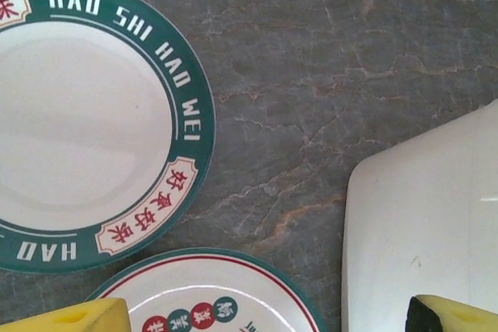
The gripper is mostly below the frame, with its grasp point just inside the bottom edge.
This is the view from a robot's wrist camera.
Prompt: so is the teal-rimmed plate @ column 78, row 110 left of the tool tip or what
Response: yes

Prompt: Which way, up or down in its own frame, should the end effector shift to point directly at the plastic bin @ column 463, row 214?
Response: Shift down.

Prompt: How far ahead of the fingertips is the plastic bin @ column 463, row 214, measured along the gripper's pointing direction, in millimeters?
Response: Estimated 79 mm.

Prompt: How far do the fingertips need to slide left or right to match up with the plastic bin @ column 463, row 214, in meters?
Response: Approximately 0.086 m right.

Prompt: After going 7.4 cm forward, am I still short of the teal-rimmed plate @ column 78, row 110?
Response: yes

